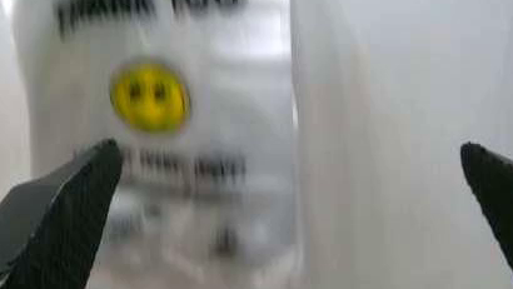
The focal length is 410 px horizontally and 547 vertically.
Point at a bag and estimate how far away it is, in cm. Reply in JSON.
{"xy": [164, 94], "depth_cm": 44.4}
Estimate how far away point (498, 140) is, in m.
0.45
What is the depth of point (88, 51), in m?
0.46
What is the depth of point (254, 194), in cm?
42.6
